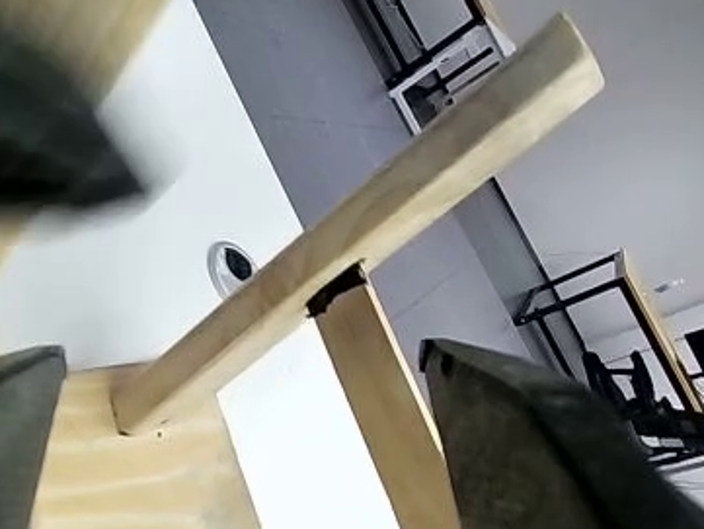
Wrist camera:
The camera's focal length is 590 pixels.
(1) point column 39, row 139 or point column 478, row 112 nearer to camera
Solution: It looks like point column 39, row 139 is nearer.
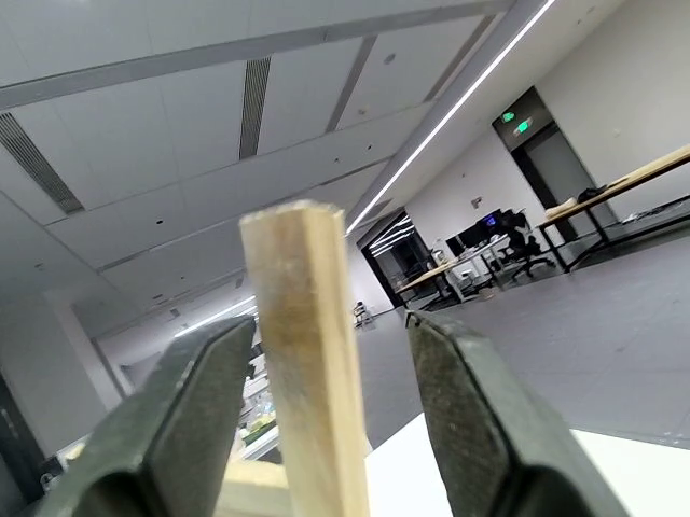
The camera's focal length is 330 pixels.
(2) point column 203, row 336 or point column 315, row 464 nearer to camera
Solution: It looks like point column 203, row 336 is nearer.
